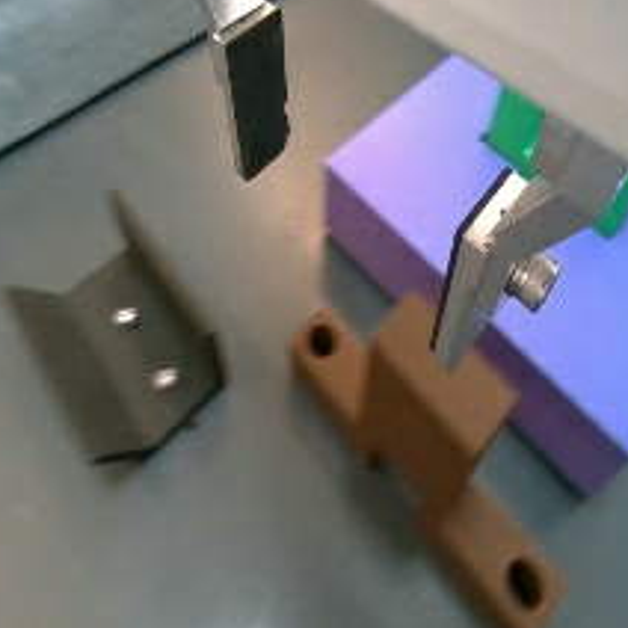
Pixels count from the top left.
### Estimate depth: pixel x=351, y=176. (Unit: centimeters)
32.1 centimeters.

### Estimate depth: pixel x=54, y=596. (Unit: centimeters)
25.1 centimeters.

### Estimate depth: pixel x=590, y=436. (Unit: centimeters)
24.6 centimeters.

